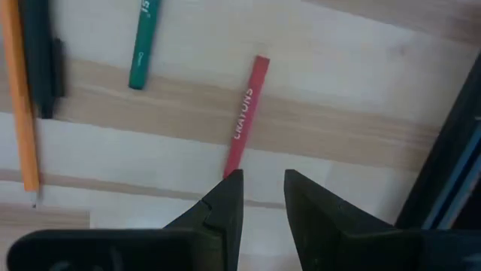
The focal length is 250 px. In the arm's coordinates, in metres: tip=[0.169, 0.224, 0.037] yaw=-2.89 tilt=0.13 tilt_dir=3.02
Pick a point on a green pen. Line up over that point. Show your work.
Green pen: at (143, 45)
Spot straight below the gripper: (248, 135)
Offset right in the image ≈ -0.055 m
Offset up in the image ≈ 0.053 m
Image right, in the arm's axes = (cos(yaw), sin(yaw)) = (cos(-2.89), sin(-2.89)) = (-0.969, -0.249)
Image up, in the arm's axes = (-sin(yaw), cos(yaw)) = (0.249, -0.969)
Move = offset right × image right + offset up × image up = -0.055 × (-0.969, -0.249) + 0.053 × (0.249, -0.969) = (0.066, -0.038) m
New position = tip + move = (0.169, 0.224) + (0.066, -0.038) = (0.235, 0.186) m
Distance to move = √(0.066² + (-0.038)²) = 0.076 m
Already lined up (within 0.02 m)? 0.076 ≥ 0.02, so no
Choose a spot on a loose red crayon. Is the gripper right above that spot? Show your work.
Loose red crayon: at (244, 113)
Spot straight below the gripper: (248, 135)
Offset right in the image ≈ -0.002 m
Offset up in the image ≈ 0.015 m
Image right, in the arm's axes = (cos(yaw), sin(yaw)) = (cos(-2.89), sin(-2.89)) = (-0.969, -0.249)
Image up, in the arm's axes = (-sin(yaw), cos(yaw)) = (0.249, -0.969)
Move = offset right × image right + offset up × image up = -0.002 × (-0.969, -0.249) + 0.015 × (0.249, -0.969) = (0.006, -0.014) m
New position = tip + move = (0.169, 0.224) + (0.006, -0.014) = (0.175, 0.210) m
Distance to move = √(0.006² + (-0.014)²) = 0.015 m
Lined up (within 0.02 m)? 0.015 < 0.02, so yes
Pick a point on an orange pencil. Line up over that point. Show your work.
Orange pencil: at (18, 98)
Spot straight below the gripper: (248, 135)
Offset right in the image ≈ -0.123 m
Offset up in the image ≈ 0.028 m
Image right, in the arm's axes = (cos(yaw), sin(yaw)) = (cos(-2.89), sin(-2.89)) = (-0.969, -0.249)
Image up, in the arm's axes = (-sin(yaw), cos(yaw)) = (0.249, -0.969)
Move = offset right × image right + offset up × image up = -0.123 × (-0.969, -0.249) + 0.028 × (0.249, -0.969) = (0.126, 0.003) m
New position = tip + move = (0.169, 0.224) + (0.126, 0.003) = (0.295, 0.227) m
Distance to move = √(0.126² + 0.003²) = 0.126 m
Already lined up (within 0.02 m)? 0.126 ≥ 0.02, so no
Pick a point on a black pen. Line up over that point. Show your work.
Black pen: at (41, 61)
Spot straight below the gripper: (248, 135)
Offset right in the image ≈ -0.106 m
Offset up in the image ≈ 0.047 m
Image right, in the arm's axes = (cos(yaw), sin(yaw)) = (cos(-2.89), sin(-2.89)) = (-0.969, -0.249)
Image up, in the arm's axes = (-sin(yaw), cos(yaw)) = (0.249, -0.969)
Move = offset right × image right + offset up × image up = -0.106 × (-0.969, -0.249) + 0.047 × (0.249, -0.969) = (0.114, -0.019) m
New position = tip + move = (0.169, 0.224) + (0.114, -0.019) = (0.283, 0.205) m
Distance to move = √(0.114² + (-0.019)²) = 0.116 m
Already lined up (within 0.02 m)? 0.116 ≥ 0.02, so no
